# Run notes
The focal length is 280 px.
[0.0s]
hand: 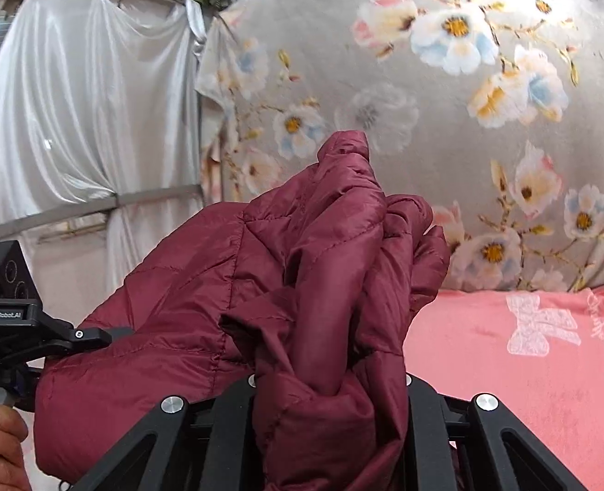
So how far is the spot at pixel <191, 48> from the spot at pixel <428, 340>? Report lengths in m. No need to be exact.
The distance separating the spot at pixel <191, 48> and the spot at pixel <428, 340> is roughly 1.17 m.
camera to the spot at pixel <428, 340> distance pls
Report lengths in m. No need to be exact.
The camera sees the spot at pixel <428, 340> at a depth of 0.59 m.
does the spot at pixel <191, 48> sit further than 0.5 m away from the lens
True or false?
True.
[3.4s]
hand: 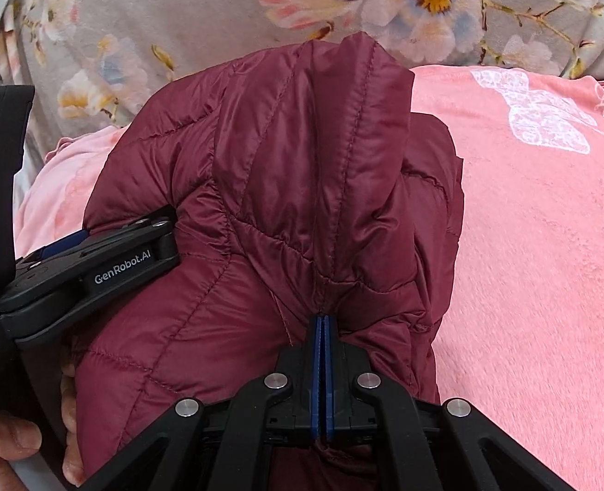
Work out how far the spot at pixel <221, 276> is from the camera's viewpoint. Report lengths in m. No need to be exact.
Relative to the camera, the spot at pixel <221, 276> sits at a depth of 0.13 m.
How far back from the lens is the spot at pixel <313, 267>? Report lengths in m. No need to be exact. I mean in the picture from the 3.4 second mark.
The camera sees the spot at pixel <313, 267> at a depth of 0.11 m.
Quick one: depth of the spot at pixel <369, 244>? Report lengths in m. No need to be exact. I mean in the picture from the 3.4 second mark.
The spot at pixel <369, 244> has a depth from the camera of 0.09 m.
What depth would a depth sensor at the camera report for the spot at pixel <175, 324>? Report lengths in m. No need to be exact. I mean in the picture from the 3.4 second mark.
From the lens, the spot at pixel <175, 324> is about 0.11 m away.
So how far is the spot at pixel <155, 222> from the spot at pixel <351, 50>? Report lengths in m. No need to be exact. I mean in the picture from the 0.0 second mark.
As the crow flies, the spot at pixel <155, 222> to the spot at pixel <351, 50> is 0.72 m.
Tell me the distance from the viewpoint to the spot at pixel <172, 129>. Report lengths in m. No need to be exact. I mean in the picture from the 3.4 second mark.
The z-distance from the camera to the spot at pixel <172, 129> is 0.16 m.
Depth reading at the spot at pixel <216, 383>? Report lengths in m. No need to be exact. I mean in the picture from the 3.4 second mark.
The distance from the camera to the spot at pixel <216, 383> is 0.10 m.
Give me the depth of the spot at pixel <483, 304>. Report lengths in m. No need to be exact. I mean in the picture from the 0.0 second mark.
Along the camera's viewing axis, the spot at pixel <483, 304> is 0.66 m out.
